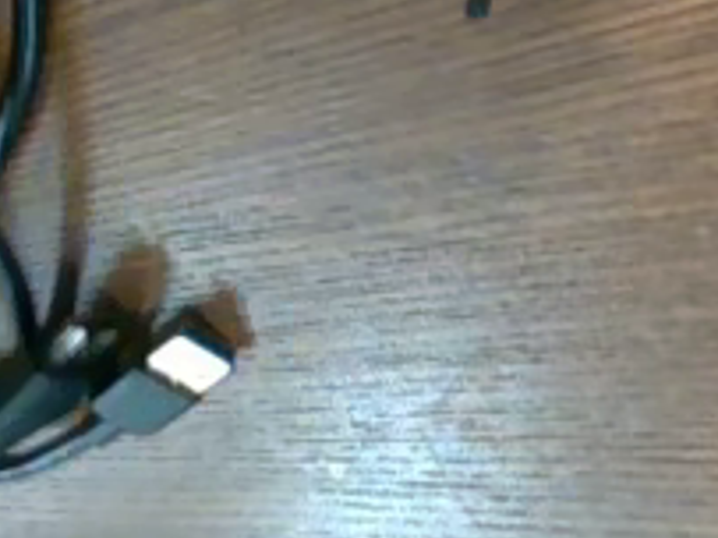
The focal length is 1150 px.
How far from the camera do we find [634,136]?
0.152m

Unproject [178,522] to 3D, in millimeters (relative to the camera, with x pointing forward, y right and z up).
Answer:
(253, -38, -54)

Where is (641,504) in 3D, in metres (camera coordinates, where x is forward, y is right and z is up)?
(0.184, 0.045, -0.037)

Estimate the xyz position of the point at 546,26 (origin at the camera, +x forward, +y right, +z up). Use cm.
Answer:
(15.1, 2.5, 3.2)

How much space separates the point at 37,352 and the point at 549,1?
0.140 m

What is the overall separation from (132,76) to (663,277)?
94 millimetres

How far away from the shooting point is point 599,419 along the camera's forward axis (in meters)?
0.179

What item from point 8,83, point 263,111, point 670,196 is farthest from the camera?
point 8,83

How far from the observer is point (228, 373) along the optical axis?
219 mm

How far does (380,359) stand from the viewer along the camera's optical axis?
19.8 cm

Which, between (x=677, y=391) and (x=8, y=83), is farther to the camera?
(x=8, y=83)

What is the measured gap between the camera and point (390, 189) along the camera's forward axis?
0.178m

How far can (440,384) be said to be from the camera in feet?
0.633

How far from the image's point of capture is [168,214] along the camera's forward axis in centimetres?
20.6

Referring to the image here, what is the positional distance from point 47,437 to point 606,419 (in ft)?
0.431

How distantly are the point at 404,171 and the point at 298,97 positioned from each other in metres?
0.020

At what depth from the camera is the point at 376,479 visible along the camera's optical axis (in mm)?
213

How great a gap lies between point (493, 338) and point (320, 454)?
5.1 centimetres

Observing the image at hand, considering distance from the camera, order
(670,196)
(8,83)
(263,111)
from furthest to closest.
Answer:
(8,83) → (263,111) → (670,196)

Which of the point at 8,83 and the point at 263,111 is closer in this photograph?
the point at 263,111

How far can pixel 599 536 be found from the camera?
0.629 feet
